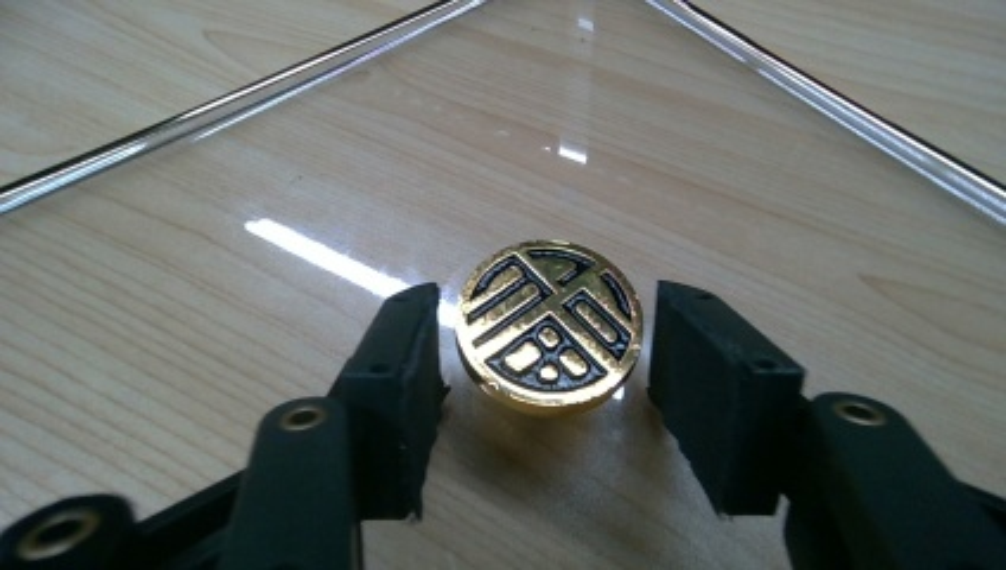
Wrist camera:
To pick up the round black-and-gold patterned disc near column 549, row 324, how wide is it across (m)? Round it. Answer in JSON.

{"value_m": 0.03}

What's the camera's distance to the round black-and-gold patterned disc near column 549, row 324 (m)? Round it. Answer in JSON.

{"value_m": 0.08}

